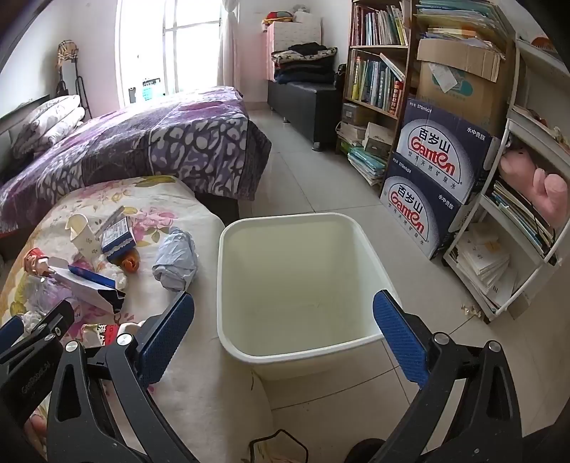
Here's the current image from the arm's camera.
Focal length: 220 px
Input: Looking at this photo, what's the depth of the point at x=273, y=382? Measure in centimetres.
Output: Close to 37.6 cm.
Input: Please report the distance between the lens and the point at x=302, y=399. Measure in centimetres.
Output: 35.1 cm from the camera.
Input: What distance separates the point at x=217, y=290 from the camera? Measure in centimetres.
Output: Depth: 24.6 cm.
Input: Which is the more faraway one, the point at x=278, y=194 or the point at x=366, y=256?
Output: The farther one is the point at x=278, y=194.
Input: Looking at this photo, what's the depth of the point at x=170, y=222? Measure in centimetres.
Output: It's 33.8 cm away.
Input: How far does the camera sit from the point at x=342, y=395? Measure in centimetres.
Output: I'd say 35.6 cm.
